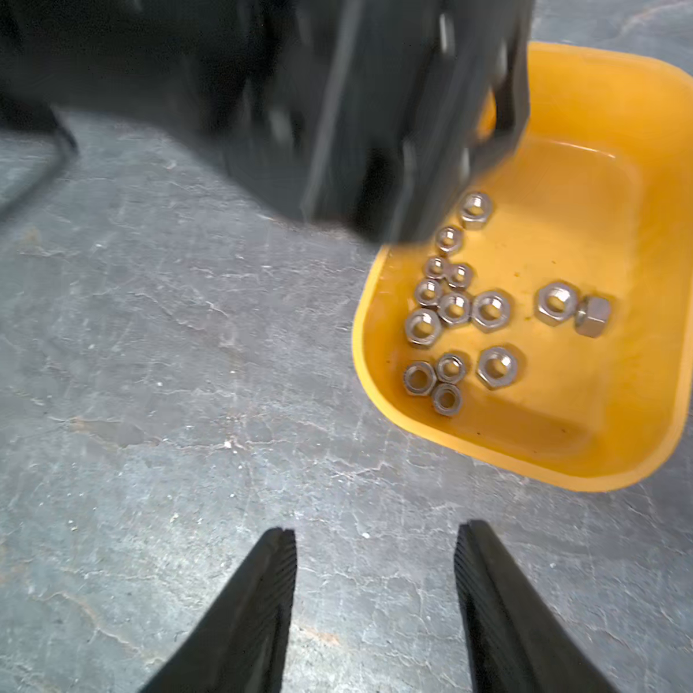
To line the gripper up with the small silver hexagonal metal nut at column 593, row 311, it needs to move 13 cm right.
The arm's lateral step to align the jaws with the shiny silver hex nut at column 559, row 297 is 12 cm right.
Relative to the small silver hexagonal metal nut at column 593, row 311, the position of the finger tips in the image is lower.
